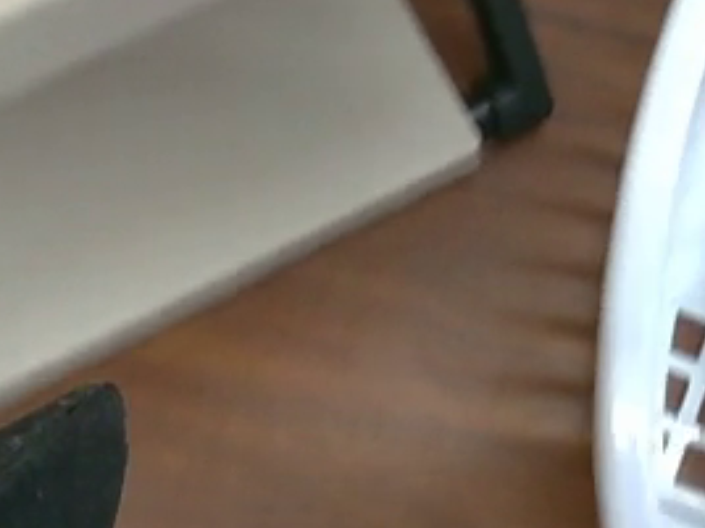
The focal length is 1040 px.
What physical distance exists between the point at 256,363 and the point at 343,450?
0.04m

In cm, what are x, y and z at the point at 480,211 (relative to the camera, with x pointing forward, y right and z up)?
(38.9, 4.8, 2.0)

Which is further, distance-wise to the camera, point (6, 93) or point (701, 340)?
point (701, 340)

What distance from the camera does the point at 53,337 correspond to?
1.198ft

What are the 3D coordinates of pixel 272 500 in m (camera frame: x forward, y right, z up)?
(0.374, -0.029, -0.085)

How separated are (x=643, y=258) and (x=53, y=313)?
0.22 metres

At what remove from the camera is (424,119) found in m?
0.37

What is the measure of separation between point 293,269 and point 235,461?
73 mm

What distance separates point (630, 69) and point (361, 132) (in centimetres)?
11.1

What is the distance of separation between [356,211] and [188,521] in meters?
0.13

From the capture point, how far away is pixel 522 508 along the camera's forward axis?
1.204 ft

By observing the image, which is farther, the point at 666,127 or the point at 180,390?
the point at 180,390

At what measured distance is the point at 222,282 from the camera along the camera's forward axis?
36.8cm

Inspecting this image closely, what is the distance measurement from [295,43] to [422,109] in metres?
0.05

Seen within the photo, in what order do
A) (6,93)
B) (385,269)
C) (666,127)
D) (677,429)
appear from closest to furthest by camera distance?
(6,93), (666,127), (677,429), (385,269)

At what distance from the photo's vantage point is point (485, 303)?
1.254ft

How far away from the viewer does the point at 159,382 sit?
1.264ft

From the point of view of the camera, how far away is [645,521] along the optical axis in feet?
0.68

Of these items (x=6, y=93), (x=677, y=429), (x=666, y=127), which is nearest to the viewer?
(x=6, y=93)

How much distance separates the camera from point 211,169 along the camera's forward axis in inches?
14.64

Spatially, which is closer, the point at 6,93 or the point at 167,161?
the point at 6,93

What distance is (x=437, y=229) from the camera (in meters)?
0.39

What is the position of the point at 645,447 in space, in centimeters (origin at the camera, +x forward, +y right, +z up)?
(21.2, 6.1, -3.8)
